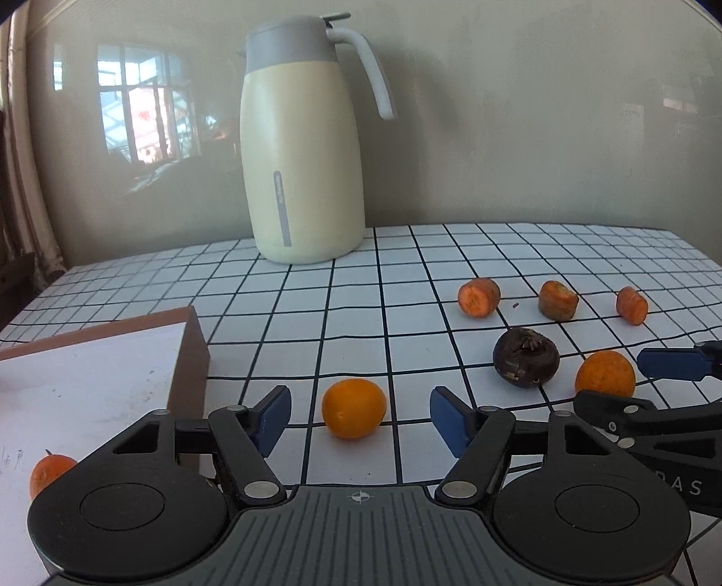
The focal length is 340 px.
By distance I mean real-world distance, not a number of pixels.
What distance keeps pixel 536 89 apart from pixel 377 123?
0.246 meters

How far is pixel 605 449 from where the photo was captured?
65 mm

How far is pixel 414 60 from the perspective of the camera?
1.166 feet

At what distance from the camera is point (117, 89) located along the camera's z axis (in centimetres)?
34.6

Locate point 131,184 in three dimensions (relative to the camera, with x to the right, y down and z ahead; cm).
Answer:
(-37.9, -21.0, 43.6)

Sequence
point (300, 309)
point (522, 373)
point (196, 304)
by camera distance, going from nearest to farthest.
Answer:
1. point (522, 373)
2. point (300, 309)
3. point (196, 304)

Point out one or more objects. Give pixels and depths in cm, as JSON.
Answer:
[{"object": "cream thermos jug", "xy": [304, 148], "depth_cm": 29.7}, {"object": "white grid-pattern cloth", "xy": [361, 293], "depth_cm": 30.2}, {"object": "small orange", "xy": [354, 408], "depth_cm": 16.1}, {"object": "brown-sided tray", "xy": [192, 355], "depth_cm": 19.1}]

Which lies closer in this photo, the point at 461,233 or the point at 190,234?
the point at 461,233

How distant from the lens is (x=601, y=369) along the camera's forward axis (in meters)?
0.153

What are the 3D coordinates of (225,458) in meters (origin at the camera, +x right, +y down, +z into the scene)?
(-0.032, 0.035, 0.070)

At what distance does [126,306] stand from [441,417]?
361 millimetres

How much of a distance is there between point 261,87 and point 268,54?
37 mm

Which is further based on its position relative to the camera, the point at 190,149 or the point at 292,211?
the point at 190,149

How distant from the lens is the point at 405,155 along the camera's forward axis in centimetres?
42.7

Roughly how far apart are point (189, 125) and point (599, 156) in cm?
64.1

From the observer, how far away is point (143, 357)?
21.0 centimetres

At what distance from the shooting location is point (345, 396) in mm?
164

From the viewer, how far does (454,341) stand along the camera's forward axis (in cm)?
23.5
